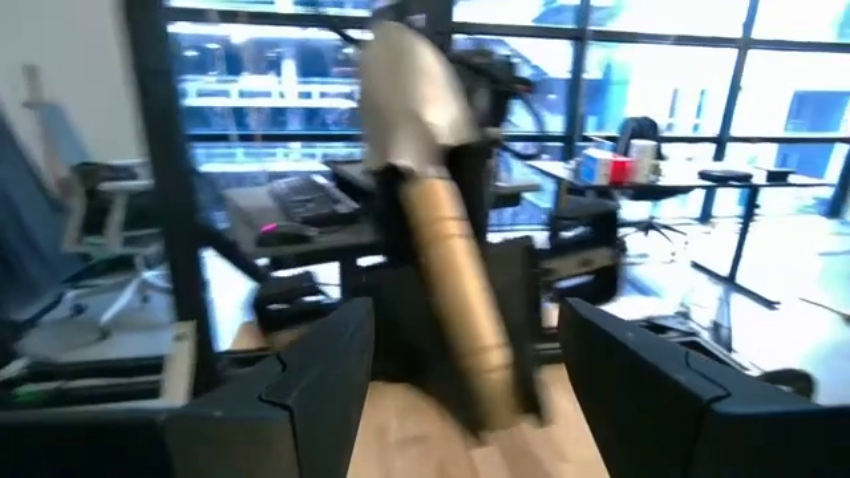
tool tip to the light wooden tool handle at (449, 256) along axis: 1.8 in.
